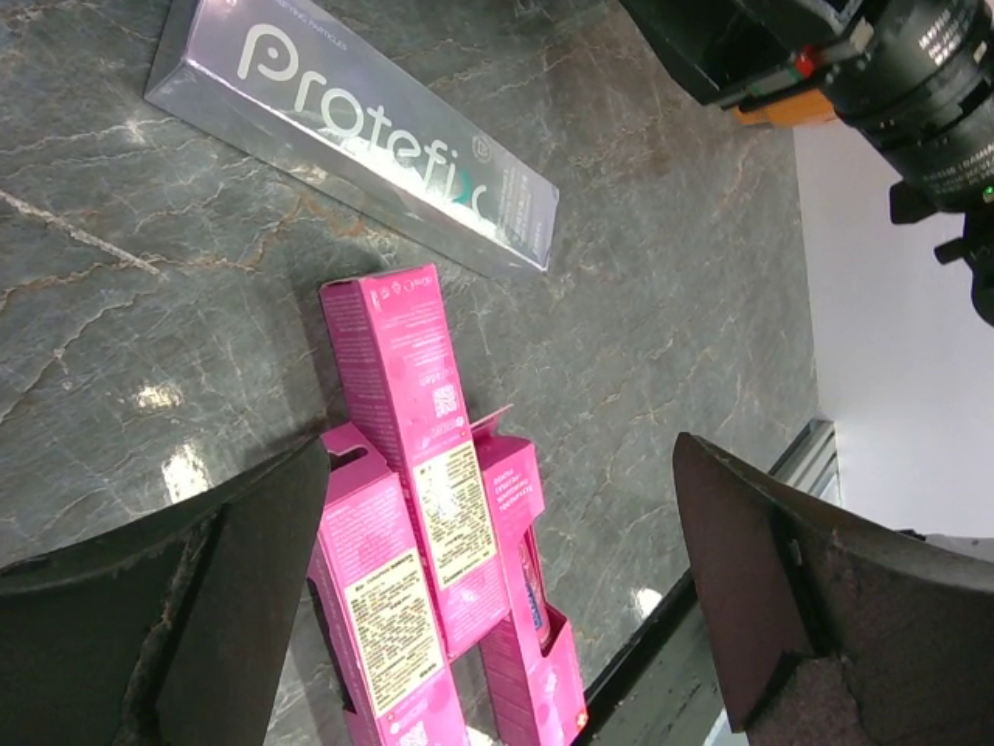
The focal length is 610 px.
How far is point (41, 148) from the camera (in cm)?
17.5
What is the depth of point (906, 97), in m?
0.240
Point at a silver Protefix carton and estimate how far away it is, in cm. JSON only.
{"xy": [271, 76], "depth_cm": 18.8}
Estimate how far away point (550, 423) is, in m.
0.353
